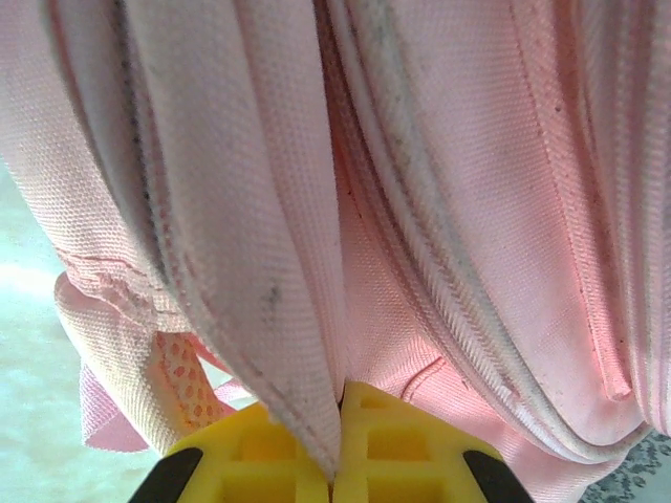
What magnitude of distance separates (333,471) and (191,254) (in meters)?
0.04

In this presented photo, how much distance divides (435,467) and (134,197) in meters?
0.06

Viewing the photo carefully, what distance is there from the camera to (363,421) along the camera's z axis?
73mm

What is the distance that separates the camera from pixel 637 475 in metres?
0.59

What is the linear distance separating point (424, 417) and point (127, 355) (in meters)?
0.06

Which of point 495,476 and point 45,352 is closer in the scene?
point 495,476

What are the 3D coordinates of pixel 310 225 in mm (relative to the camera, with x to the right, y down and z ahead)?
(-3, -5, 66)

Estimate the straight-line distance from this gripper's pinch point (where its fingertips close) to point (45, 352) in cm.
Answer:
13.7

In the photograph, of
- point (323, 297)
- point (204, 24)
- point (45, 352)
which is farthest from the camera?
point (45, 352)

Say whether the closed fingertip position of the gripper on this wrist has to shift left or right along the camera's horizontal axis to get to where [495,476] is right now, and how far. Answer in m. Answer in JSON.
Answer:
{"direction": "right", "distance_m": 0.023}

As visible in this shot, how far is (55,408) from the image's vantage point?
17.9 centimetres

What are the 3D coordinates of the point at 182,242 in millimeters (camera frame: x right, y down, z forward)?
(-20, -2, 56)

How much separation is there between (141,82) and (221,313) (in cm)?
3.2

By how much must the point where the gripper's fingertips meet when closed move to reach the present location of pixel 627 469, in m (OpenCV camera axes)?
(0.442, 0.284, 0.511)

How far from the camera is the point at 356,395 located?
85 millimetres

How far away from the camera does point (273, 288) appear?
6.0 cm

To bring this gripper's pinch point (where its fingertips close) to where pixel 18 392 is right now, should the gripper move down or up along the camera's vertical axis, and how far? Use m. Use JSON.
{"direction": "down", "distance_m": 0.022}

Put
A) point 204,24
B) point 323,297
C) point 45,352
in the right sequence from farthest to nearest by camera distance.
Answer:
point 45,352
point 323,297
point 204,24

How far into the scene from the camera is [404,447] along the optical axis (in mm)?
72

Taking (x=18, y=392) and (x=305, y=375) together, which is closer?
(x=305, y=375)

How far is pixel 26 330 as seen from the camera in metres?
0.16

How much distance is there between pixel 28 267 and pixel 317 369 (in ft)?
0.45

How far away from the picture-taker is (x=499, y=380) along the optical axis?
0.365 feet

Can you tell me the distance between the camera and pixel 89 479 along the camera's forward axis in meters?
0.21

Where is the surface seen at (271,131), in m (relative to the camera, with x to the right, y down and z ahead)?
(-0.008, -0.018, 0.059)

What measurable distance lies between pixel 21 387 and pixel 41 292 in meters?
0.04
